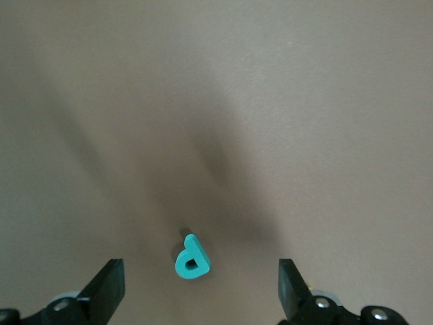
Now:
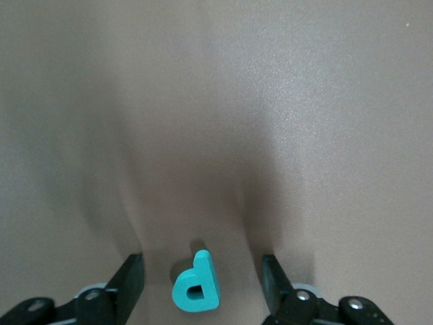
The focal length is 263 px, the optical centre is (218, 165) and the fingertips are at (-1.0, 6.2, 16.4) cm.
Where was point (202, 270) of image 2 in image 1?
[192, 248]
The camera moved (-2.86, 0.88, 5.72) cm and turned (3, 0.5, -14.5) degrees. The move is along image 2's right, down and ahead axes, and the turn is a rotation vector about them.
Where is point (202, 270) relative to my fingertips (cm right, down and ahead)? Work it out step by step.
Same point in image 1: (192, 248)
Lens distortion: small
Without the rotation = (192, 248) rotated by (-3, -0.5, 14.5) degrees = (167, 254)
Parallax in x = 167 - 202 = -35 px
Pixels from centre = 167 - 218 = -51 px
Depth = (focal length * move right - pixels from centre * move ahead) / parallax = (263 * (-2.86) - (-51) * 5.72) / (-35) = (-752.18 - (-291.72)) / (-35) = -460.46 / (-35) = 13.2 cm
Right of the camera = (x - centre x) * depth / focal length = (202 - 218) * 13.2 / 263 = -0.8 cm
Down from the camera = (y - centre y) * depth / focal length = (270 - 165) * 13.2 / 263 = 5.3 cm
Offset = (right, down, depth) - fingertips = (-0.8, 5.3, 13.2) - (-1.0, 6.2, 16.4) = (0.2, -0.9, -3.2) cm
Would closing now pinch that exact spot? maybe
